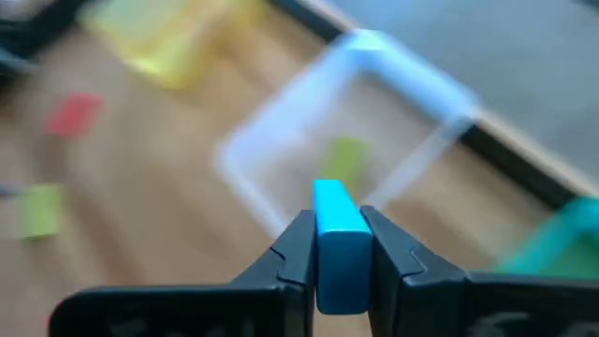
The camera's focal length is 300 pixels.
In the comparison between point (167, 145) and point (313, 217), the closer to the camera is point (313, 217).
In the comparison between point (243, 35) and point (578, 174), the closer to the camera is point (578, 174).
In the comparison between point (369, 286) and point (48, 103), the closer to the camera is point (369, 286).
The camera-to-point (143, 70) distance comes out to 33.8 cm.
